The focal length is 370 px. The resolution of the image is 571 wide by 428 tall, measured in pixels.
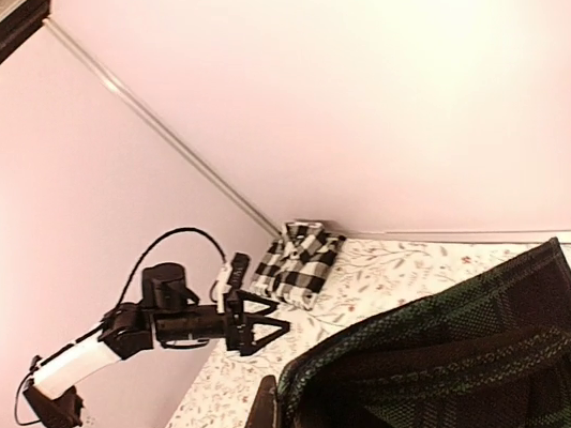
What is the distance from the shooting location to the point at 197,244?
3.311ft

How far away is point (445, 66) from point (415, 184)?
26.6cm

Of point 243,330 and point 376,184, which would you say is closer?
point 243,330

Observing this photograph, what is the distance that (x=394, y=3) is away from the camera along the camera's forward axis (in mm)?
369

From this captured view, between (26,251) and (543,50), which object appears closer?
(543,50)

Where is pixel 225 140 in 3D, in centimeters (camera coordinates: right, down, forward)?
(-14.2, -17.4, 84.7)

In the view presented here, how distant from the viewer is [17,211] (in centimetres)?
71.3

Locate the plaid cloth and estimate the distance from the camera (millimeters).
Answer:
[451,365], 102 millimeters

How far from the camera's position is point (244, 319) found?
1.684 ft

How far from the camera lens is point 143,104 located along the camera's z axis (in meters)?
0.897

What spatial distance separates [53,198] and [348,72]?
2.403ft

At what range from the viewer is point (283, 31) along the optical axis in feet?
1.614

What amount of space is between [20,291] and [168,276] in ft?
1.709

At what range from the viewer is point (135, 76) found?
2.631 ft

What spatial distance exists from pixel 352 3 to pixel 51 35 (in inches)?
31.86

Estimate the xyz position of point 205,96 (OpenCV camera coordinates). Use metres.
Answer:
(-0.171, -0.249, 0.738)

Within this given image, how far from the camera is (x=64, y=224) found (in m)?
0.786

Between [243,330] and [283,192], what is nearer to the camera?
[243,330]
